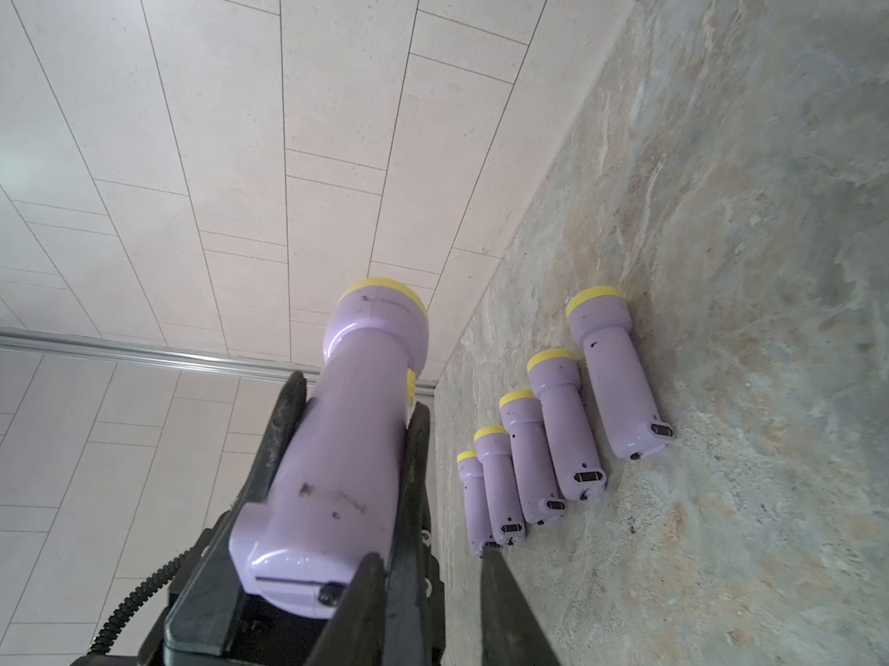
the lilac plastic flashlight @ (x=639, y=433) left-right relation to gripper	right
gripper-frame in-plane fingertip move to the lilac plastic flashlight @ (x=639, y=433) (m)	0.144 to the right, then 0.091 down
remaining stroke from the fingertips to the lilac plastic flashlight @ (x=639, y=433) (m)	0.159
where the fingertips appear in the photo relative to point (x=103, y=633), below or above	above
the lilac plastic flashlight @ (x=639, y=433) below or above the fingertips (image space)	above
